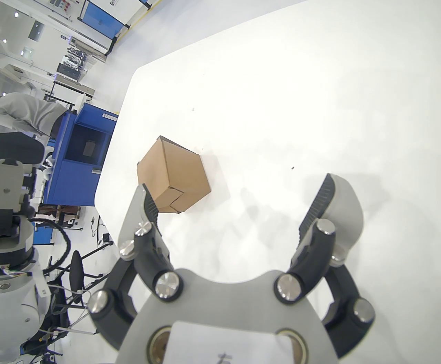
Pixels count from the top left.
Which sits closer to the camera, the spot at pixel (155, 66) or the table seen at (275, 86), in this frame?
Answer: The table seen at (275, 86)
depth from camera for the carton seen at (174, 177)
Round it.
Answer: 23cm
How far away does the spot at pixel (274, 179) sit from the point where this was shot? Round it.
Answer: 22cm
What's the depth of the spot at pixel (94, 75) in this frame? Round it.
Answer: 455cm
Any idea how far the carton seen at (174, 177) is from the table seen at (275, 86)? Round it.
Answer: 20cm
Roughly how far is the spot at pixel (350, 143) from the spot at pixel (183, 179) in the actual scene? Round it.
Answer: 21cm
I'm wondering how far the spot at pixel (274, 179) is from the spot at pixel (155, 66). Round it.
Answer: 58cm
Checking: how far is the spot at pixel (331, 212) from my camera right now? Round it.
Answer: 8cm
